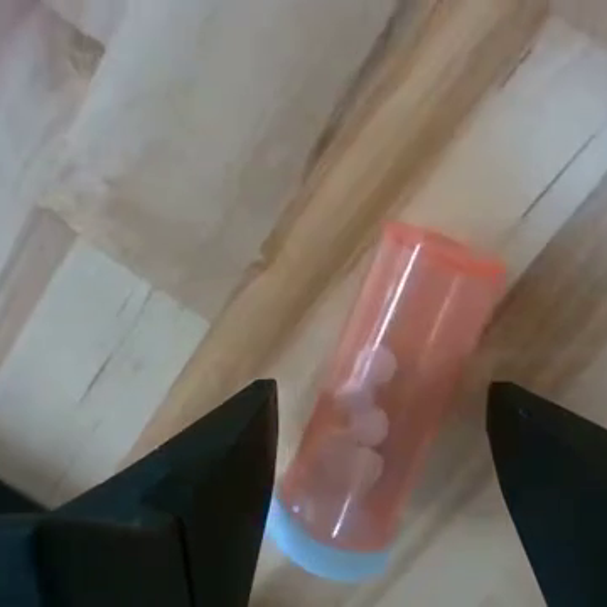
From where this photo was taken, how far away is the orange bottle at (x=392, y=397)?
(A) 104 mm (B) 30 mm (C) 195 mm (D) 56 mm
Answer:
A
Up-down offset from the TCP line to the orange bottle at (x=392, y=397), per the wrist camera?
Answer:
up by 4 mm
